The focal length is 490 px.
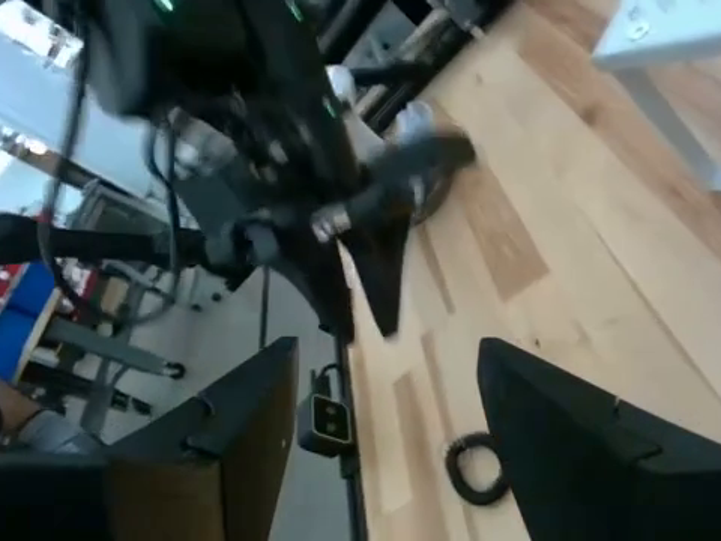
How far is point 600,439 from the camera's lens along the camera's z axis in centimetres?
6.4

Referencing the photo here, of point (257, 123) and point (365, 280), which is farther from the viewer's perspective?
point (365, 280)

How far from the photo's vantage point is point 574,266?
0.375 meters

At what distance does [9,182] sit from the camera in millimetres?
4139

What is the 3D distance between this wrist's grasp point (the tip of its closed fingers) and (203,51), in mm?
195

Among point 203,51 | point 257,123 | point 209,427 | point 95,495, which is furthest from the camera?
point 257,123

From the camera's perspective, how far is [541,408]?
79 mm

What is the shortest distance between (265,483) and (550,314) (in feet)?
1.091

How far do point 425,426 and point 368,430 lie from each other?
7.2cm

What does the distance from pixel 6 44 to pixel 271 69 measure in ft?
14.592

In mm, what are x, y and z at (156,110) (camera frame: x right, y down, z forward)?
(-101, -79, 238)

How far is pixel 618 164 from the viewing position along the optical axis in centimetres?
38.7

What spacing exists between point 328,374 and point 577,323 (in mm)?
269

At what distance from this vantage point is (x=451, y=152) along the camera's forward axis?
236 mm

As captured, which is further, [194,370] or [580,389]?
[194,370]

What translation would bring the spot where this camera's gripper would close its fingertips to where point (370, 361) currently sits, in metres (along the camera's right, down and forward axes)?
(0.003, 0.075, 0.402)

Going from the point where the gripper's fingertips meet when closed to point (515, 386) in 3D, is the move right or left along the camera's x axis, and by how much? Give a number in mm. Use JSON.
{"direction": "right", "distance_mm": 21}

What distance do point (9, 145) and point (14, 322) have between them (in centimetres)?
207.4

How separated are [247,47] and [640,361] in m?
0.295

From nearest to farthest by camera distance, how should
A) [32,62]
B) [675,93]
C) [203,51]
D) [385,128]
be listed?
[203,51], [675,93], [385,128], [32,62]

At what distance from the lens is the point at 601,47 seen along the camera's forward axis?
0.831ft

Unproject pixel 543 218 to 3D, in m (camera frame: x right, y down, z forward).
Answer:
(0.154, -0.044, 0.421)

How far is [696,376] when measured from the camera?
0.921 feet

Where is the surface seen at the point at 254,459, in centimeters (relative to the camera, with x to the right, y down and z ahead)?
(-1.6, 2.8, 7.2)

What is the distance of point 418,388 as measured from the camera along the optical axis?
1.442ft

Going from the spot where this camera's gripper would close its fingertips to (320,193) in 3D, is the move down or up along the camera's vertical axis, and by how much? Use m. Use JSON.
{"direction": "up", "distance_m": 0.062}

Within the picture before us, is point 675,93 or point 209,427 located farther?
point 675,93
